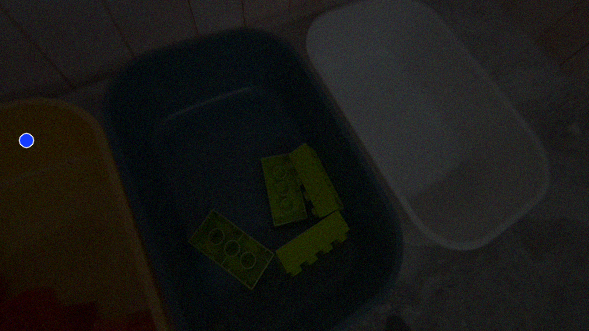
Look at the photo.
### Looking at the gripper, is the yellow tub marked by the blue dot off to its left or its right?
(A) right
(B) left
(B) left

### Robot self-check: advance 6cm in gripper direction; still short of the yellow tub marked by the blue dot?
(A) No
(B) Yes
(B) Yes

